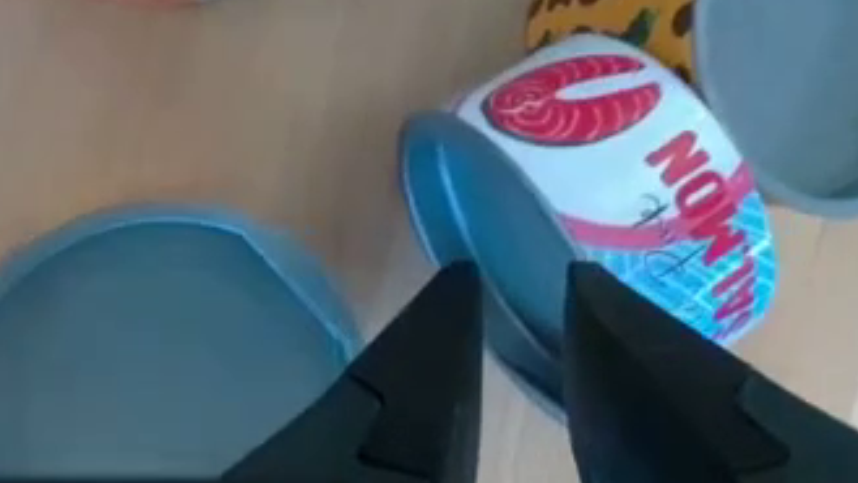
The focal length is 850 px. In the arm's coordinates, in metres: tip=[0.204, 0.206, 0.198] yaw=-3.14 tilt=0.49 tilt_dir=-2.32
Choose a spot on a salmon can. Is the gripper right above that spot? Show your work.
Salmon can: pixel (575, 163)
Spot straight below the gripper: (387, 247)
Offset right in the picture ~ 0.011 m
Offset up in the picture ~ 0.018 m
Picture right, in the arm's axes = (cos(yaw), sin(yaw)) = (cos(-3.14), sin(-3.14)) = (-1.000, -0.002)
Picture up, in the arm's axes = (-sin(yaw), cos(yaw)) = (0.002, -1.000)
Move = offset right * picture right + offset up * picture up = 0.011 * (-1.000, -0.002) + 0.018 * (0.002, -1.000) = (-0.011, -0.018) m
Goal = tip + move = (0.204, 0.206) + (-0.011, -0.018) = (0.193, 0.188) m
Distance to move = sqrt((-0.011)**2 + (-0.018)**2) = 0.021 m
Lined up (within 0.02 m)? 0.021 >= 0.02, so no
